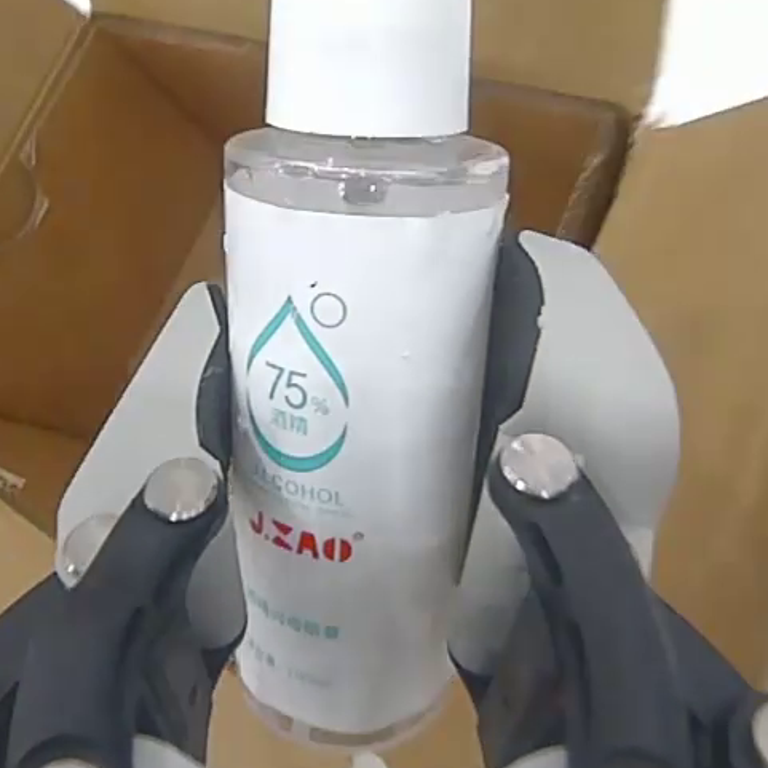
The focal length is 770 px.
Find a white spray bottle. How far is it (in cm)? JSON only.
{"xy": [364, 206], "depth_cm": 8.7}
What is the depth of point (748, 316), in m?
0.189
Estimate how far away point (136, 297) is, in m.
0.478
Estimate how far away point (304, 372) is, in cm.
9.4
